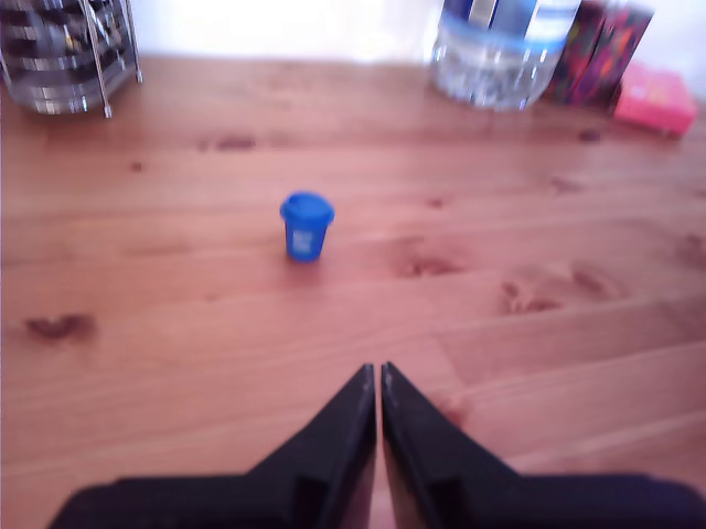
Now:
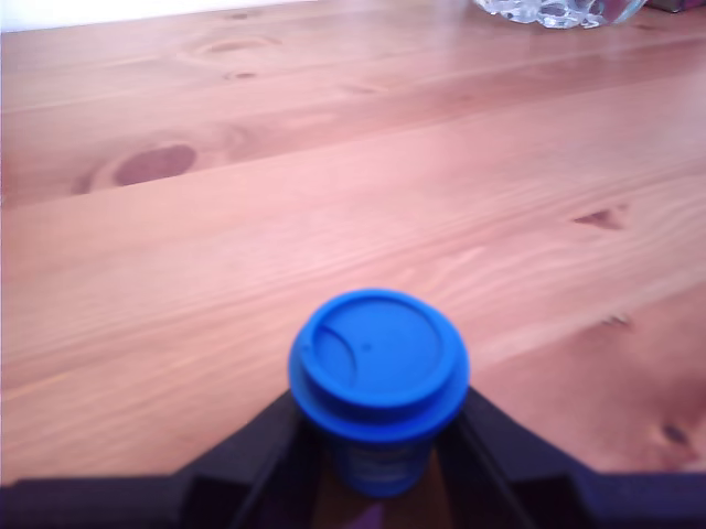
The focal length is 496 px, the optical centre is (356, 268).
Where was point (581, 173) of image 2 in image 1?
[440, 185]
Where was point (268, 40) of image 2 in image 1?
[304, 85]
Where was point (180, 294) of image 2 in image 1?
[244, 200]
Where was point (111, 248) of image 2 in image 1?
[216, 178]
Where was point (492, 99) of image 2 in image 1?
[417, 142]
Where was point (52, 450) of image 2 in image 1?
[198, 237]
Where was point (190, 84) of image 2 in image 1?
[256, 106]
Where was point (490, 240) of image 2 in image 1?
[382, 204]
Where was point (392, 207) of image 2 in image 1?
[343, 184]
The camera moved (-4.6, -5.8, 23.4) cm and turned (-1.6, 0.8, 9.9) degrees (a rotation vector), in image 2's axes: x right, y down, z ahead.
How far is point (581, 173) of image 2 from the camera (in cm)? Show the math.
Same point in image 1: (440, 185)
Lens distortion: small
With the camera's turn undone = (440, 185) rotated by (1.6, -0.8, -9.9) degrees = (417, 158)
Parallax in x = 417 - 581 = -164 px
Pixels from centre = 417 - 356 = 61 px
Depth = (focal length * move right - pixels from centre * move ahead) / parallax = (496 * (-4.6) - 61 * 23.4) / (-164) = (-2281.6 - 1427.4) / (-164) = -3709 / (-164) = 22.6 cm
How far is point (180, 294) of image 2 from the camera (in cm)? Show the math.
Same point in image 1: (244, 200)
Lens distortion: small
With the camera's turn undone = (244, 200) rotated by (1.6, -0.8, -9.9) degrees = (225, 207)
Parallax in y = 207 - 294 = -87 px
Pixels from centre = 207 - 268 = -61 px
Depth = (focal length * move down - pixels from centre * move ahead) / parallax = (496 * (-5.8) - (-61) * 23.4) / (-87) = (-2876.8 - (-1427.4)) / (-87) = -1449.4 / (-87) = 16.7 cm
